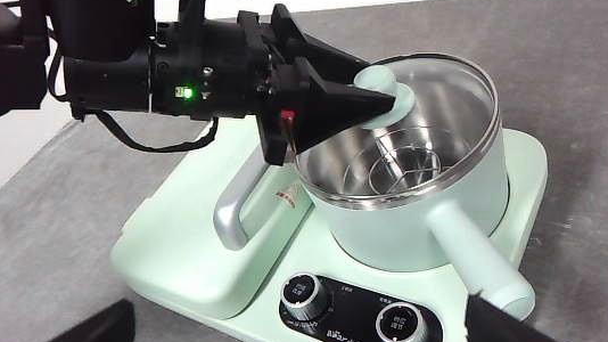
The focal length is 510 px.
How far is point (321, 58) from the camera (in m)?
0.363
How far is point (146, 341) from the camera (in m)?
0.527
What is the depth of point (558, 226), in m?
0.438
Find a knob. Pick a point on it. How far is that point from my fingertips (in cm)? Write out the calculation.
Where the fingertips would meet: at (303, 314), depth ≈ 12.3 cm
Knob: at (304, 292), depth ≈ 40.1 cm
Ahead = object depth − fingertip depth = 40.1 − 12.3 = 27.8 cm
Right of the fingertips ≈ 0.3 cm
Down from the fingertips ≈ 5.0 cm
Distance = √(ahead² + right² + down²) = √(27.8² + 0.3² + 5.0²) = 28.2 cm
